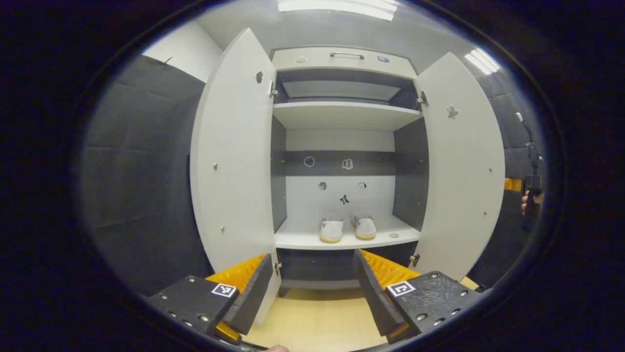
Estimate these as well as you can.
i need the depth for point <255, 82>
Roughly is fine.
Roughly 29 cm from the viewpoint.
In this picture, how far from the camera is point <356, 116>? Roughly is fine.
It's 52 cm away.
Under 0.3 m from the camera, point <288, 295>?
No.
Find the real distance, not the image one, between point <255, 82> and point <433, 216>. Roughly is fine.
approx 66 cm
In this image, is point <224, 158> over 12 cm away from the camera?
Yes.
